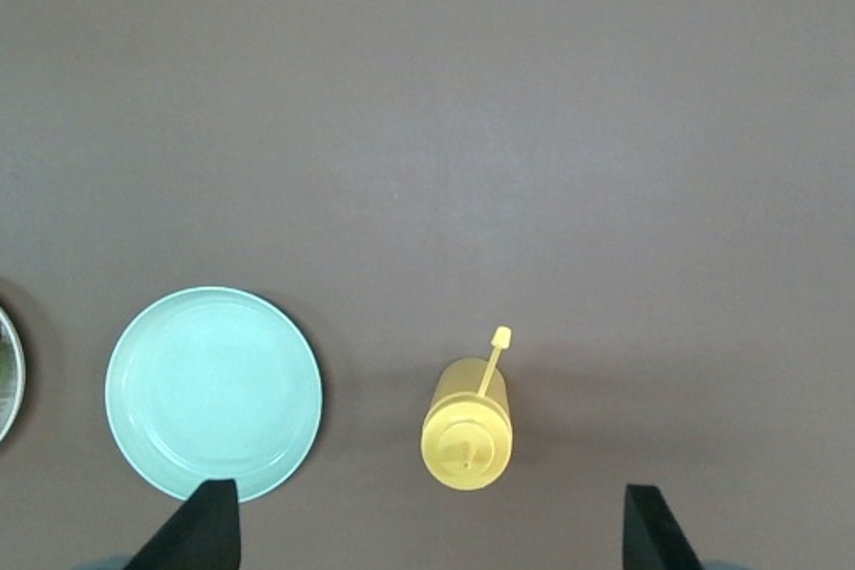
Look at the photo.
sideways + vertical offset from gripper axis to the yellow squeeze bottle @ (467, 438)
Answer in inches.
0.2 right and 3.5 down

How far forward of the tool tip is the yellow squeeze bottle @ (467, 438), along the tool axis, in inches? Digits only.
10.3

